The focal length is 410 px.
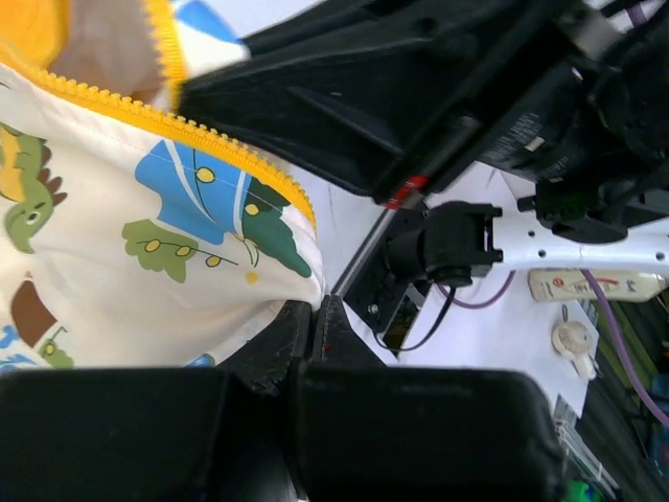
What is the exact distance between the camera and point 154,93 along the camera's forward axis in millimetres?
129

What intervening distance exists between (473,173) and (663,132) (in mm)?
522

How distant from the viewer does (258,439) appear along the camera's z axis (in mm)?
52

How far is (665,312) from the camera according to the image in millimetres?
3708

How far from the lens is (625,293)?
2.023 feet

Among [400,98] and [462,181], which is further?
[462,181]

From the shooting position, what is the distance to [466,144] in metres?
0.156

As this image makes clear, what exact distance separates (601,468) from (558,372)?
251.4cm

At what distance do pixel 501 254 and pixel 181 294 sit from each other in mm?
333

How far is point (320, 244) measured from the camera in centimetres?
47.7

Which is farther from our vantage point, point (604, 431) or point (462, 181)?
point (604, 431)

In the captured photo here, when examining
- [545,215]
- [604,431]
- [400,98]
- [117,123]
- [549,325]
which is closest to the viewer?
[117,123]

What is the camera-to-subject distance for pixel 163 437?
3.1 centimetres

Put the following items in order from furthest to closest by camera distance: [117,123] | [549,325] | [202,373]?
[549,325]
[117,123]
[202,373]

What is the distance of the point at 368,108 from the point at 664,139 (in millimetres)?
127

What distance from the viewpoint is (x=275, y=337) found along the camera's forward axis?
0.325 ft

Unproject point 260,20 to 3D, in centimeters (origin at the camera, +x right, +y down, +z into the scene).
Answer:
(-8.5, -27.1, 47.1)

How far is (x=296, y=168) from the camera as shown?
47.2 centimetres

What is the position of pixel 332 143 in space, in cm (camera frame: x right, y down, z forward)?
(-0.1, -4.3, 16.0)

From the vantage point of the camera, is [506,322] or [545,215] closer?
[545,215]

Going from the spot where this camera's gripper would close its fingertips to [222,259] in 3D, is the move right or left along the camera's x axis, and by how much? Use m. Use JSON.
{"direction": "left", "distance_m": 0.034}

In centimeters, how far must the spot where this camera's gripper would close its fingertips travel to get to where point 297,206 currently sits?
3.7

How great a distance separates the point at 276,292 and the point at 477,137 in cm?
9.3

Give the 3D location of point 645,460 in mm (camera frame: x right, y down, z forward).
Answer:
(2314, 1531, 3027)

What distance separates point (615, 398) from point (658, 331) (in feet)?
3.673

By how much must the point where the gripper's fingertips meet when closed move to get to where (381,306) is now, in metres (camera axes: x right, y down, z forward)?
(0.064, 0.048, 0.360)

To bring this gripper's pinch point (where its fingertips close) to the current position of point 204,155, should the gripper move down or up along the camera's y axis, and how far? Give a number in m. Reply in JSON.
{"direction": "up", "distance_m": 0.047}
